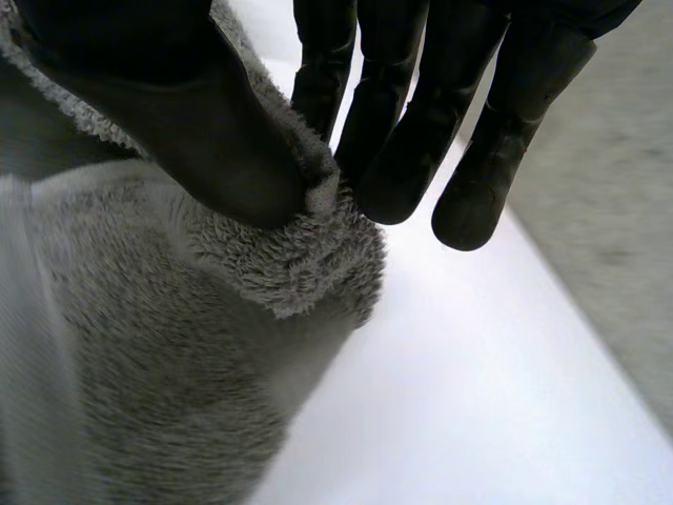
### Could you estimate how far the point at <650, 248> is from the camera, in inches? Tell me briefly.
The camera is separated from the point at <650, 248> by 18.6 in.

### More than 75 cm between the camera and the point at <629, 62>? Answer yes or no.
No.

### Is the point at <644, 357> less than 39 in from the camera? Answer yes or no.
Yes.

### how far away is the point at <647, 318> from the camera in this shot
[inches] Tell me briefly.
From where the picture was taken, the point at <647, 318> is about 19.0 in away.

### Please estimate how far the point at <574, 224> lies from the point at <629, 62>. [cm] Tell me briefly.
The estimated distance from the point at <629, 62> to the point at <574, 224> is 19.1 cm.

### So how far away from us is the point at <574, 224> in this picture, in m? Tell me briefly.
The z-distance from the camera to the point at <574, 224> is 0.524 m.

